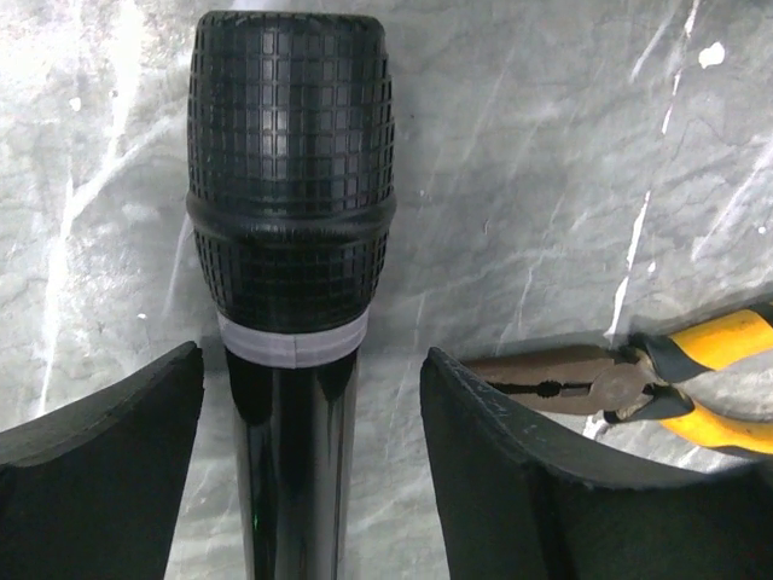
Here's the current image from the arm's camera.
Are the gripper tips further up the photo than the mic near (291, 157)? no
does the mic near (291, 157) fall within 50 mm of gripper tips no
